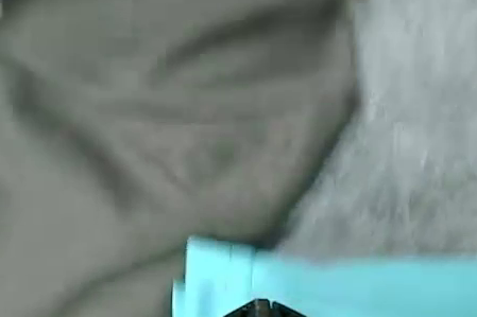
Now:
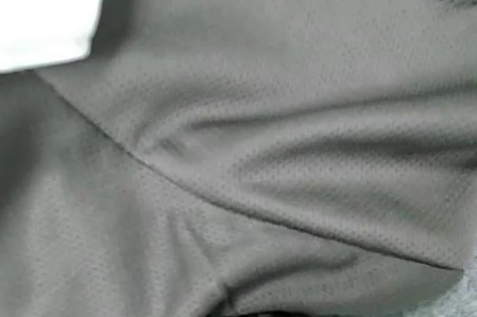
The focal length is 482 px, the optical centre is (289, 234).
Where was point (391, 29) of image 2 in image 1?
out of view
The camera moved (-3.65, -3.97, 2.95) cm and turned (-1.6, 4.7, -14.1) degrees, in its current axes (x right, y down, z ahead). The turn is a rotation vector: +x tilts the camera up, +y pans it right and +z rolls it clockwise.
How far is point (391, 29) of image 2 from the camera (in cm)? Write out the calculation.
Match in image 1: out of view, so can't triangulate
Depth by eye: about 12.8 cm
